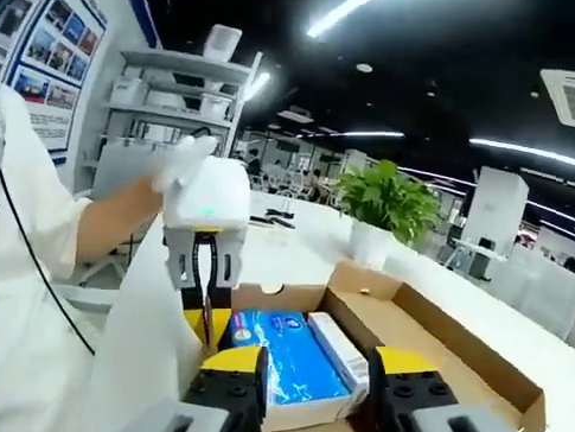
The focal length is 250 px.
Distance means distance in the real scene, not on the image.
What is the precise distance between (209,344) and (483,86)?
3.22 meters

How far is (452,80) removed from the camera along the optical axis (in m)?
2.15

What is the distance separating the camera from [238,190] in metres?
0.21

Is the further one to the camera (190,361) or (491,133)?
(491,133)

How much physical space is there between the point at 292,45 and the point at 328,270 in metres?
3.32

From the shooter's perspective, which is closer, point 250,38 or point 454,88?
point 454,88

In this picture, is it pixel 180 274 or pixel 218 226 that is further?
pixel 180 274

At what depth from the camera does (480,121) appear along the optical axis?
8.487 ft

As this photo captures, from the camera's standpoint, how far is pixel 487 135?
281.6cm

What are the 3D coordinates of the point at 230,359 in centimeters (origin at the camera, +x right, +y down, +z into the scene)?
(-2.5, 5.8, 8.9)

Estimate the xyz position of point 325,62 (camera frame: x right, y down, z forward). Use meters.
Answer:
(0.481, -2.204, 3.053)

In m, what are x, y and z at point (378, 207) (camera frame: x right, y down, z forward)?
(0.264, -0.028, 0.692)

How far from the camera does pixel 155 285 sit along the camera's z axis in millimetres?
361

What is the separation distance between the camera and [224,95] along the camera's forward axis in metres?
2.25

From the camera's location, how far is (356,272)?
1.096ft

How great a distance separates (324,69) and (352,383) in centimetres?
393.1

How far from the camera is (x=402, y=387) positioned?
67mm

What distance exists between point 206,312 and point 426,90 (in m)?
3.60

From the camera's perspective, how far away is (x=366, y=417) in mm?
189

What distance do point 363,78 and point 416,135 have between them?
1855mm

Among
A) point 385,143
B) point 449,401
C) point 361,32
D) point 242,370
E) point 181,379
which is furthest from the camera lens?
point 385,143

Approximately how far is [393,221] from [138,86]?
99.48 inches

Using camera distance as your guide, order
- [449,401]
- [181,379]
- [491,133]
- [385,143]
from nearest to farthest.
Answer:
[449,401] < [181,379] < [491,133] < [385,143]
